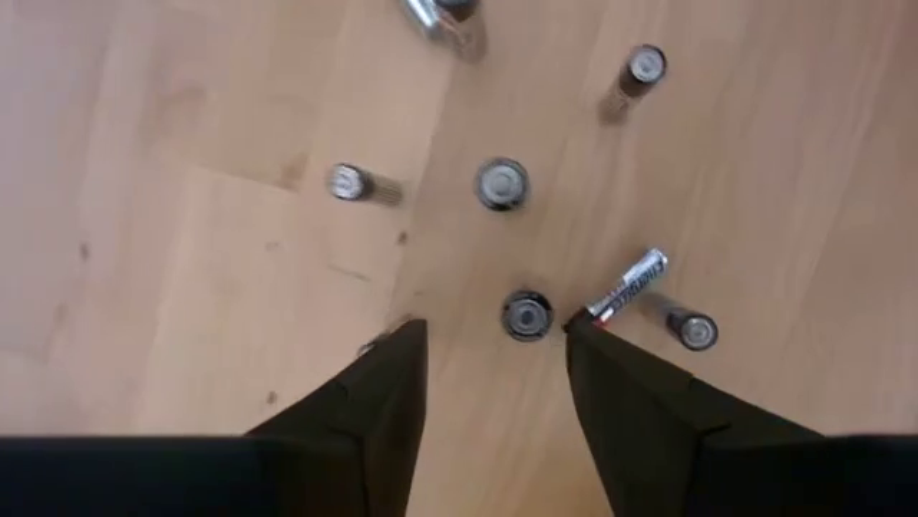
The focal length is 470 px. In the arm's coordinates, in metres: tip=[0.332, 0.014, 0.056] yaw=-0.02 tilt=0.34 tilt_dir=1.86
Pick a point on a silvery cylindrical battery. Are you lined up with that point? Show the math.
Silvery cylindrical battery: at (649, 270)
Going straight down, the gripper lands at: (506, 334)
Error right in the picture ≈ 0.048 m
Error up in the picture ≈ 0.015 m
Picture right, in the arm's axes = (cos(yaw), sin(yaw)) = (cos(-0.02), sin(-0.02)) = (1.000, -0.020)
Picture up, in the arm's axes = (-sin(yaw), cos(yaw)) = (0.020, 1.000)
Move = error right · picture right + error up · picture up = 0.048 · (1.000, -0.020) + 0.015 · (0.020, 1.000) = (0.048, 0.014) m
New position = tip + move = (0.332, 0.014) + (0.048, 0.014) = (0.380, 0.028) m
Length of the move = √(0.048² + 0.014²) = 0.050 m
Lined up (within 0.02 m)? 0.050 ≥ 0.02, so no
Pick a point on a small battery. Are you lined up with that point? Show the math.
Small battery: at (502, 180)
Going straight down, the gripper lands at: (506, 334)
Error right in the picture ≈ -0.001 m
Error up in the picture ≈ 0.040 m
Picture right, in the arm's axes = (cos(yaw), sin(yaw)) = (cos(-0.02), sin(-0.02)) = (1.000, -0.020)
Picture up, in the arm's axes = (-sin(yaw), cos(yaw)) = (0.020, 1.000)
Move = error right · picture right + error up · picture up = -0.001 · (1.000, -0.020) + 0.040 · (0.020, 1.000) = (0.000, 0.040) m
New position = tip + move = (0.332, 0.014) + (0.000, 0.040) = (0.332, 0.054) m
Length of the move = √(0.000² + 0.040²) = 0.040 m
Lined up (within 0.02 m)? 0.040 ≥ 0.02, so no
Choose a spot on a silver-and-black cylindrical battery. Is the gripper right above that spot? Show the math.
Silver-and-black cylindrical battery: at (355, 185)
Going straight down, the gripper lands at: (506, 334)
Error right in the picture ≈ -0.042 m
Error up in the picture ≈ 0.040 m
Picture right, in the arm's axes = (cos(yaw), sin(yaw)) = (cos(-0.02), sin(-0.02)) = (1.000, -0.020)
Picture up, in the arm's axes = (-sin(yaw), cos(yaw)) = (0.020, 1.000)
Move = error right · picture right + error up · picture up = -0.042 · (1.000, -0.020) + 0.040 · (0.020, 1.000) = (-0.041, 0.041) m
New position = tip + move = (0.332, 0.014) + (-0.041, 0.041) = (0.291, 0.055) m
Length of the move = √((-0.041)² + 0.041²) = 0.058 m
Lined up (within 0.02 m)? 0.058 ≥ 0.02, so no
